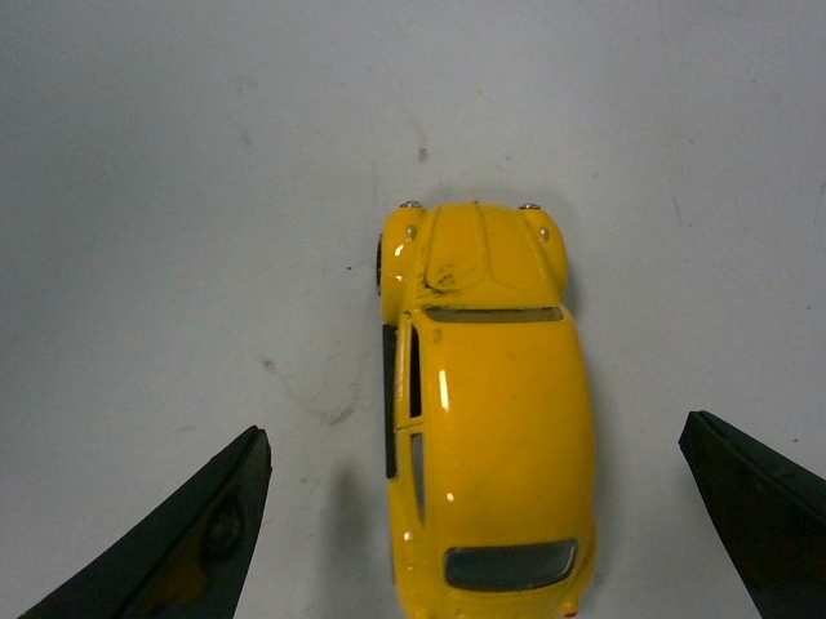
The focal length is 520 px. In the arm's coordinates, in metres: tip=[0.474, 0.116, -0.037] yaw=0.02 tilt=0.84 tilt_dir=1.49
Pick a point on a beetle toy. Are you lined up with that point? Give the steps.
Beetle toy: pixel (489, 413)
Going straight down, the gripper lands at: (453, 430)
Error right in the picture ~ 0.005 m
Error up in the picture ~ 0.003 m
Picture right, in the arm's axes = (cos(yaw), sin(yaw)) = (cos(0.02), sin(0.02)) = (1.000, 0.020)
Picture up, in the arm's axes = (-sin(yaw), cos(yaw)) = (-0.020, 1.000)
Move = error right * picture right + error up * picture up = 0.005 * (1.000, 0.020) + 0.003 * (-0.020, 1.000) = (0.005, 0.003) m
Goal = tip + move = (0.474, 0.116) + (0.005, 0.003) = (0.479, 0.119) m
Length of the move = sqrt(0.005**2 + 0.003**2) = 0.006 m
Lined up (within 0.02 m)? 0.006 < 0.02, so yes
